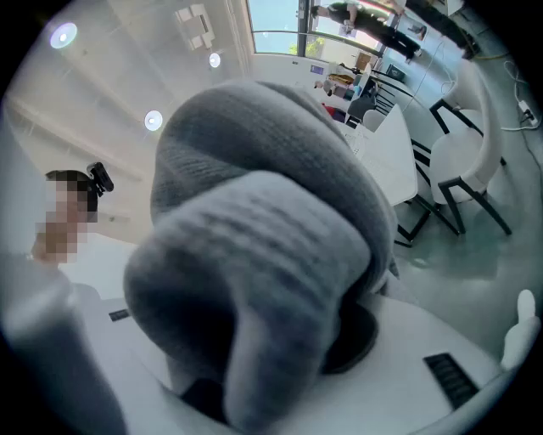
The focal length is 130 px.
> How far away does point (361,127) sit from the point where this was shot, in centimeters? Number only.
58.2
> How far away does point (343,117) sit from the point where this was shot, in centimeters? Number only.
269.8
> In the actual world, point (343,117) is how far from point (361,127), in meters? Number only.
3.314
